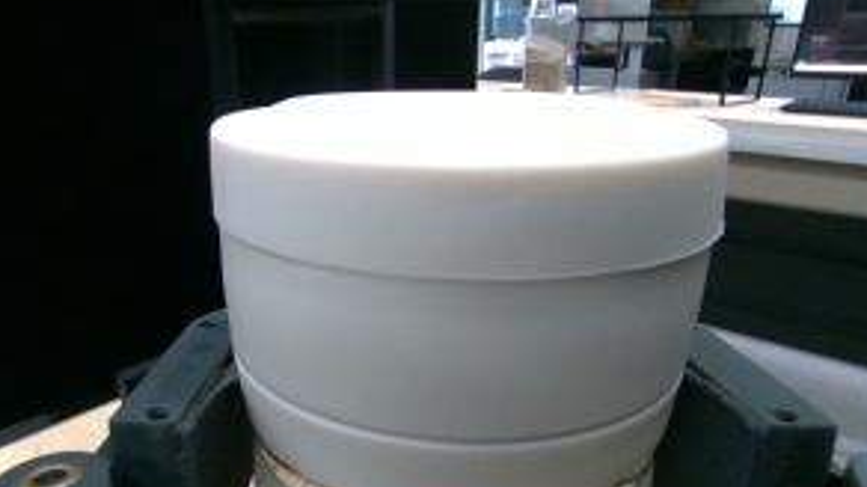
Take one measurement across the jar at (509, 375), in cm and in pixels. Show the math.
Real size ≈ 5.0 cm
Endpoints: (240, 378), (680, 374)
Size in pixels = sqrt((680 - 240)^2 + (378 - 374)^2) = 440 px
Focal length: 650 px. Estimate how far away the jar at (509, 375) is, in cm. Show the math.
Distance = focal length * real size / size in pixels = 650 * 5.0 / 440 = 7.4 cm
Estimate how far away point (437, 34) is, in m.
1.395
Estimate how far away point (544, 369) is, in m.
0.061
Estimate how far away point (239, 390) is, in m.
0.084
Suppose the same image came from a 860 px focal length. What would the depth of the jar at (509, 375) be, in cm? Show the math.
Distance = focal length * real size / size in pixels = 860 * 5.0 / 440 = 9.8 cm
